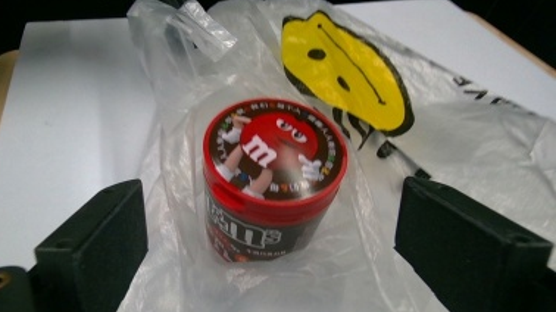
Q1. Measure the width of the red-rimmed lid from the image. Use centimetres.
A1. 6.1 centimeters

Q2. Need depth of the red-rimmed lid from the camera. Use centimetres.
A2. 13.5 centimeters

Q3. What's the distance to the plastic bag from the camera position? Use centimetres.
A3. 17.7 centimeters

